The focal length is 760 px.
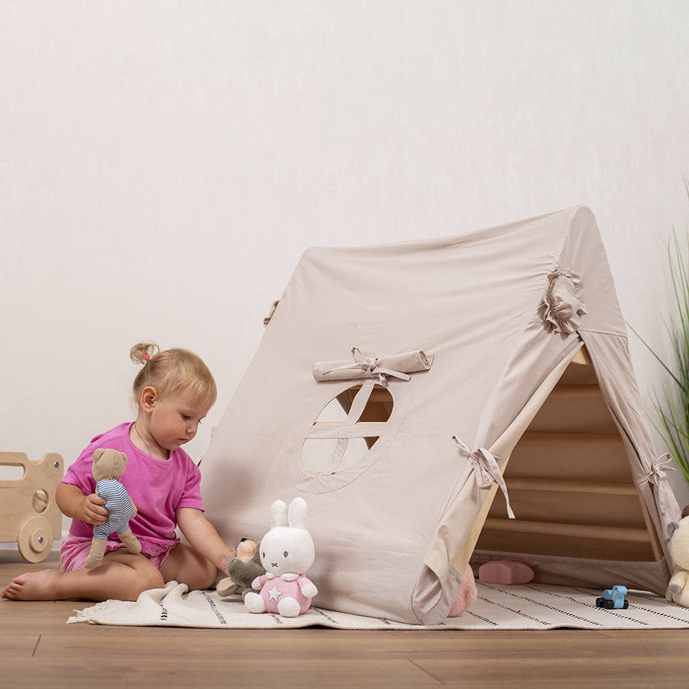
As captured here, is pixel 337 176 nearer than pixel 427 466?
No

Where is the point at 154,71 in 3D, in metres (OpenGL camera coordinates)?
(-0.62, 0.89, -2.49)

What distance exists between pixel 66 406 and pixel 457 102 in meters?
1.73

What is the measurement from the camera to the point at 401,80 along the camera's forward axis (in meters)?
2.75

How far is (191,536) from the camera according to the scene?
1.49 meters

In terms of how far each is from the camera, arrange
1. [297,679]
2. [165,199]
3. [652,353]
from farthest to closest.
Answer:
1. [652,353]
2. [165,199]
3. [297,679]

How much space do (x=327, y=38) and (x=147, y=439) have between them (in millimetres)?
1759

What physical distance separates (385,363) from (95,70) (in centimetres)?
159

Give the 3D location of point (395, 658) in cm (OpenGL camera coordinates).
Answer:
(6, -38, -93)

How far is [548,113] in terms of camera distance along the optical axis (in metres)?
2.91

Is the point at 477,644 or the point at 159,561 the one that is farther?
the point at 159,561

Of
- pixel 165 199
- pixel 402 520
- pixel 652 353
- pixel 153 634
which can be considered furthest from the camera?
pixel 652 353

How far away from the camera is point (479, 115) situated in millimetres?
2826

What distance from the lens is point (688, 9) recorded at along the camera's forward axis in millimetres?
3096

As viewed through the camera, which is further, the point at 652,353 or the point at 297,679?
the point at 652,353

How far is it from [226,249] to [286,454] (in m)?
1.13

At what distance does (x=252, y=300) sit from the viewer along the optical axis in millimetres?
2504

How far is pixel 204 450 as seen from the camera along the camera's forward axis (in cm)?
240

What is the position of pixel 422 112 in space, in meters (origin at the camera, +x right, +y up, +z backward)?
(0.28, 0.84, -2.76)

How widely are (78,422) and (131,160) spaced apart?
0.84 meters

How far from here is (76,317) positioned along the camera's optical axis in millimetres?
2342

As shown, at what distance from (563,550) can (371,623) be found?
714 mm

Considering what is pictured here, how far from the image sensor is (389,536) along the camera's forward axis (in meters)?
1.23
